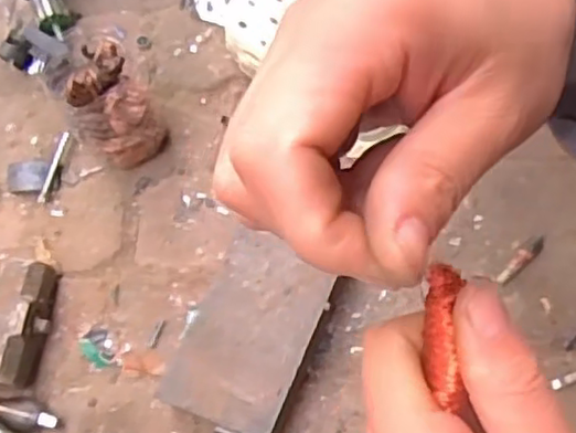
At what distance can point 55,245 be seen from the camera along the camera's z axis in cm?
80.3

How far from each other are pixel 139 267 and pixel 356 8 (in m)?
0.657

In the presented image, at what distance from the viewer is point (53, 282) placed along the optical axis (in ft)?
2.559

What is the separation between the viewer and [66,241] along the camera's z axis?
2.643 feet

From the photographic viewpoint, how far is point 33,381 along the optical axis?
0.758 m

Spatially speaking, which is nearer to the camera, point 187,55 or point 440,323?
point 440,323

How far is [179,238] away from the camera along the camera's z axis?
0.792 meters

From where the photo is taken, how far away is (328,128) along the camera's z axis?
15.3cm

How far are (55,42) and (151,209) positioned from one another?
9.09 inches

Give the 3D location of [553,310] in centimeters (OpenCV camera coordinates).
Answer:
(28.2, 10.1, 73.1)

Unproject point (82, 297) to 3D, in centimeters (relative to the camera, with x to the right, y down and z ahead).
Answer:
(-21.7, 8.7, 78.3)

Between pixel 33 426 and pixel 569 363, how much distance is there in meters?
0.540

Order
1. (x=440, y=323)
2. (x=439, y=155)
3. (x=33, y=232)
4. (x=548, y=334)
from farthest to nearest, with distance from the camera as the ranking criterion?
(x=33, y=232), (x=548, y=334), (x=440, y=323), (x=439, y=155)

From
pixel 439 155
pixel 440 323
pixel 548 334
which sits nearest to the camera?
pixel 439 155

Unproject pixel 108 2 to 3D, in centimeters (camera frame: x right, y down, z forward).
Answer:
(-21.8, -26.3, 90.4)

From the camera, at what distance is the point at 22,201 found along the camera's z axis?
827 millimetres

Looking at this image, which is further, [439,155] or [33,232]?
[33,232]

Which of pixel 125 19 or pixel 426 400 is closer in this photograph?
pixel 426 400

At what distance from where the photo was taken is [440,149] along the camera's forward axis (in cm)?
16.9

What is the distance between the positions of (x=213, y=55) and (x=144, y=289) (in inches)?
11.49

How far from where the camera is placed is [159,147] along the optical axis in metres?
0.826

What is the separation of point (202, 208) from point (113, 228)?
10.1 centimetres

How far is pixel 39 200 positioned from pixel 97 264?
0.334 feet
